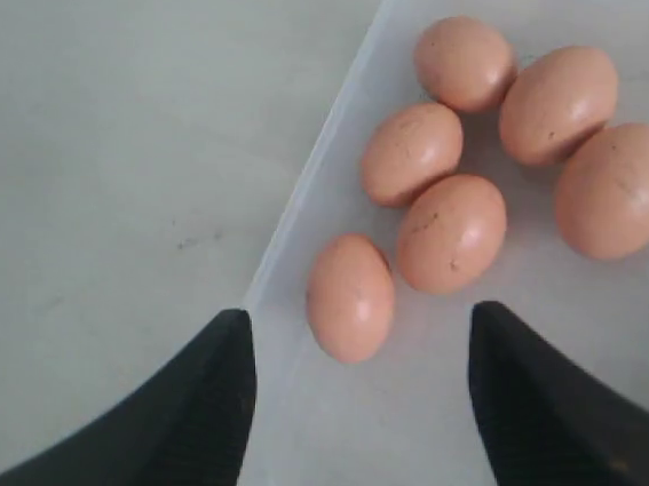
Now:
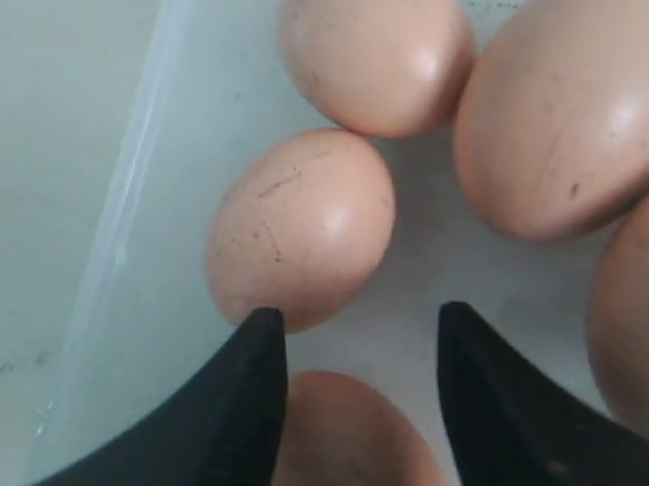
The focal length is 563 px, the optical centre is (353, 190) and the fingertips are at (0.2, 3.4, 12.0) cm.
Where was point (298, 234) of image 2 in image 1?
[417, 146]
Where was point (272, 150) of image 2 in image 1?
[406, 108]
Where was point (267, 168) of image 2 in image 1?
[404, 115]
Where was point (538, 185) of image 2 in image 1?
[535, 132]
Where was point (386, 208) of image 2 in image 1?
[459, 143]
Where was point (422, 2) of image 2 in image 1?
[496, 46]
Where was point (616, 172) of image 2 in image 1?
[572, 129]
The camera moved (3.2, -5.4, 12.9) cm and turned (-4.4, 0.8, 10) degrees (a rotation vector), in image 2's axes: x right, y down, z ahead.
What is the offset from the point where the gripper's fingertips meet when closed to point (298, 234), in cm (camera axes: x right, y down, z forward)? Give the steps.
Same point in image 1: (417, 146)
Lens distortion: small
Corrected for the turn = (417, 146) rotated by (4.4, -0.8, -10) degrees = (397, 93)
Parallax in y = 93 − 234 = -141 px
Pixels from centre = 93 − 190 = -97 px
Depth = (focal length × move down − pixels from centre × move ahead) ÷ parallax = (563 × (-5.4) − (-97) × 12.9) ÷ (-141) = (-3040.2 − (-1251.3)) ÷ (-141) = -1788.9 ÷ (-141) = 12.7 cm
Right of the camera = (x − centre x) × depth ÷ focal length = (298 − 353) × 12.7 ÷ 563 = -1.2 cm
Down from the camera = (y − centre y) × depth ÷ focal length = (234 − 190) × 12.7 ÷ 563 = 1.0 cm
From the fingertips = (right, down, depth) − fingertips = (-1.2, 1.0, 12.7) − (0.2, 3.4, 12.0) = (-1.4, -2.4, 0.7) cm
Between the fingers? no
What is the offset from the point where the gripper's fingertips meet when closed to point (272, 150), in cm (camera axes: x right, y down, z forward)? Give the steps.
Same point in image 1: (406, 108)
Lens distortion: small
Corrected for the turn = (406, 108) rotated by (4.4, -0.8, -10) degrees = (380, 56)
Parallax in x = 380 − 272 = 108 px
Pixels from centre = 380 − 353 = 27 px
Depth = (focal length × move right − pixels from centre × move ahead) ÷ parallax = (563 × 3.2 − 27 × 12.9) ÷ 108 = (1801.6 − 348.3) ÷ 108 = 1453.3 ÷ 108 = 13.5 cm
Right of the camera = (x − centre x) × depth ÷ focal length = (272 − 353) × 13.5 ÷ 563 = -1.9 cm
Down from the camera = (y − centre y) × depth ÷ focal length = (150 − 190) × 13.5 ÷ 563 = -1.0 cm
From the fingertips = (right, down, depth) − fingertips = (-1.9, -1.0, 13.5) − (0.2, 3.4, 12.0) = (-2.1, -4.4, 1.5) cm
Between the fingers? no
